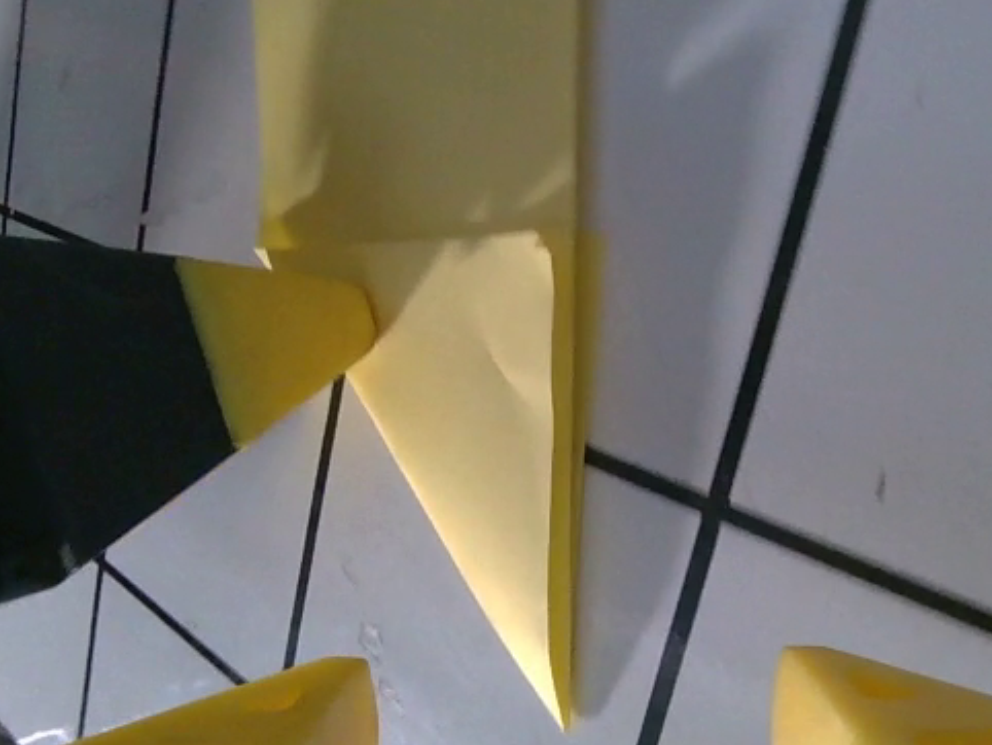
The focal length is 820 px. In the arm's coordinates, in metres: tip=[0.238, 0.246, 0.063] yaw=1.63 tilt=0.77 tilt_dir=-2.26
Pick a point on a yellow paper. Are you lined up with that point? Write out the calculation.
Yellow paper: pixel (433, 97)
Going straight down, the gripper lands at: (753, 605)
Error right in the image: about -0.067 m
Error up in the image: about 0.102 m
Image right, in the arm's axes = (cos(yaw), sin(yaw)) = (cos(1.63), sin(1.63)) = (-0.059, 0.998)
Image up, in the arm's axes = (-sin(yaw), cos(yaw)) = (-0.998, -0.059)
Move = error right * image right + error up * image up = -0.067 * (-0.059, 0.998) + 0.102 * (-0.998, -0.059) = (-0.098, -0.073) m
New position = tip + move = (0.238, 0.246) + (-0.098, -0.073) = (0.140, 0.173) m
Length of the move = sqrt((-0.098)^2 + (-0.073)^2) = 0.122 m
Lined up (within 0.02 m)? 0.122 >= 0.02, so no
